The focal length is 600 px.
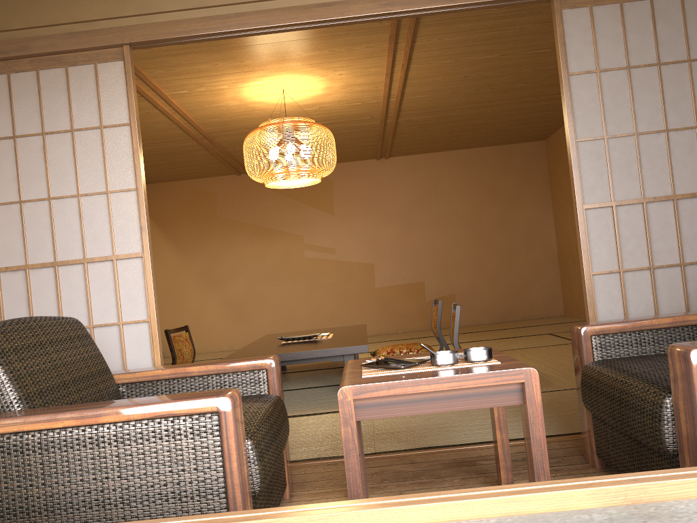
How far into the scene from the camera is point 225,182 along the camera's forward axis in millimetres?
8665

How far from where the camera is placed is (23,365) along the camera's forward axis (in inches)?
68.6

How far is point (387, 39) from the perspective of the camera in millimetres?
4362

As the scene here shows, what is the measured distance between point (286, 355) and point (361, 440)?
6.53 ft

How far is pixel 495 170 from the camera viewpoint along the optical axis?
8566 millimetres

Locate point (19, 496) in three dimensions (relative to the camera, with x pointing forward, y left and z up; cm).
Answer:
(151, 82, -56)

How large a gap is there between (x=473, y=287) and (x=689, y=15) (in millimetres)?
5129

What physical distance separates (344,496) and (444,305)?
6507 millimetres

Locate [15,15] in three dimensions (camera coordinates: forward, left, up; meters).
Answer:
(2.77, 1.53, 1.18)

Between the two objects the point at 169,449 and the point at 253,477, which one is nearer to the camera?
the point at 169,449

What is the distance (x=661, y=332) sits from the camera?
7.26 ft

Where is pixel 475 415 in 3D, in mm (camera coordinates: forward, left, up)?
(3236, -681, -758)

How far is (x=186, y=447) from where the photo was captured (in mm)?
1498

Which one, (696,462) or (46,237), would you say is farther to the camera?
(46,237)

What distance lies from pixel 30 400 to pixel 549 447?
77.3 inches

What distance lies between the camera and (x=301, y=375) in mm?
5396

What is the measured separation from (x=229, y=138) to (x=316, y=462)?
4.75 m

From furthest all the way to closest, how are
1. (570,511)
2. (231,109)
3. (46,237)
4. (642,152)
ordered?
(231,109) > (46,237) > (642,152) > (570,511)

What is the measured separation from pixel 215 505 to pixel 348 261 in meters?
7.15

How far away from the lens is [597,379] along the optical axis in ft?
6.67

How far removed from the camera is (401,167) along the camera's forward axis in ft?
28.2

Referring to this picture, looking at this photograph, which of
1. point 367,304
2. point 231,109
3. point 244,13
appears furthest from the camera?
point 367,304

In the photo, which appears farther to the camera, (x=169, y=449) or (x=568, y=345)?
(x=568, y=345)
